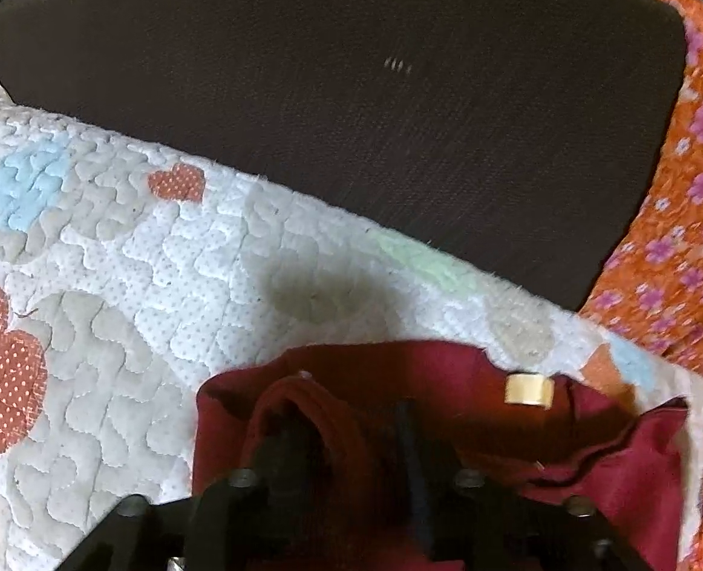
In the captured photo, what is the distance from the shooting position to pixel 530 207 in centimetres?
24.2

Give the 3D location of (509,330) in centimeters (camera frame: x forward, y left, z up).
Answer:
(25.4, -11.6, -3.1)

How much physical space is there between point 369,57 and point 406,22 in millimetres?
31

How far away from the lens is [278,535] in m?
0.062

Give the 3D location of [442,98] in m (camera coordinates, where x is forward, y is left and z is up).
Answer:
(0.199, -0.054, 0.113)

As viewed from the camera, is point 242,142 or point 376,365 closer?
point 376,365

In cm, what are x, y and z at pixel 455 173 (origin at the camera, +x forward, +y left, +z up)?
(23.5, -6.9, 7.6)

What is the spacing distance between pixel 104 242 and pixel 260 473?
0.544ft

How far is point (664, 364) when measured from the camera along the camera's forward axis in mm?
329

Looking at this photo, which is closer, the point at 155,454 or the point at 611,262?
the point at 155,454

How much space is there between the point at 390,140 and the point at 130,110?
192mm

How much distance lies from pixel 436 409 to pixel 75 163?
27.6 centimetres

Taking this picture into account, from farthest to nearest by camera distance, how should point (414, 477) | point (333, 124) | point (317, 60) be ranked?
point (333, 124), point (317, 60), point (414, 477)

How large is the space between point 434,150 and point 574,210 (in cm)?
11.4

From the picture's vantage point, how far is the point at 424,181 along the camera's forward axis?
24.5cm

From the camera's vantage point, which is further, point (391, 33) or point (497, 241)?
point (497, 241)

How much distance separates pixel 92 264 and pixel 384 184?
0.191 meters

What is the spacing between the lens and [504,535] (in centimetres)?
5.7

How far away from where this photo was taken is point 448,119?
208mm

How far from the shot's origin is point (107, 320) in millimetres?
157

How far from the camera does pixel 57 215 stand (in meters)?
0.168

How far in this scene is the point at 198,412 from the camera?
0.472 feet

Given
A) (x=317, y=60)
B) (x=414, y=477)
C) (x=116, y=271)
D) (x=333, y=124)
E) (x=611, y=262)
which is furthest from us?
(x=611, y=262)
